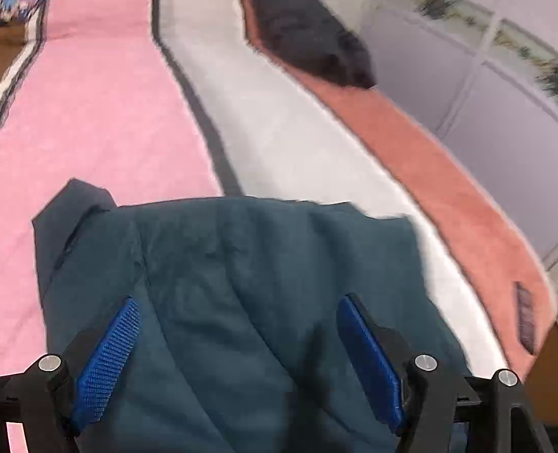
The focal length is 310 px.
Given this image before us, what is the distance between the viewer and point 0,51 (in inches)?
20.70

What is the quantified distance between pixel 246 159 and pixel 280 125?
149 mm

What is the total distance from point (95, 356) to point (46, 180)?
34.5 centimetres

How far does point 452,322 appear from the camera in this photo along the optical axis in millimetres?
378

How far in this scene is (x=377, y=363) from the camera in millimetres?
82

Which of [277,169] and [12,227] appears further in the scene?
[277,169]

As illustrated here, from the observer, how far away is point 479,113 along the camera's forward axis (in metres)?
1.213

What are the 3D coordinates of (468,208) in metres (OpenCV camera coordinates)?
(0.427, -0.038, 0.616)

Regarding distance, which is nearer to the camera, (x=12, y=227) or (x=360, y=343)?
(x=360, y=343)

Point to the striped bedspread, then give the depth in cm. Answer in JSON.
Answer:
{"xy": [98, 116], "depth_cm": 42.0}

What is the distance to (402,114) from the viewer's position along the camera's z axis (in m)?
0.895

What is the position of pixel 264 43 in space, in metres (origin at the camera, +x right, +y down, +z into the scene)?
(-0.032, -0.638, 0.974)

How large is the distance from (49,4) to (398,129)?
1.127m

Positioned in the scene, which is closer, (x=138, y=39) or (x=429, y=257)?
(x=429, y=257)

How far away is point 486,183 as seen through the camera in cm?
125.8

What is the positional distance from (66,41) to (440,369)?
3.392ft

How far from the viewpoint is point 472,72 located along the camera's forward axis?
118.2cm

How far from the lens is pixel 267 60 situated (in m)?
0.866
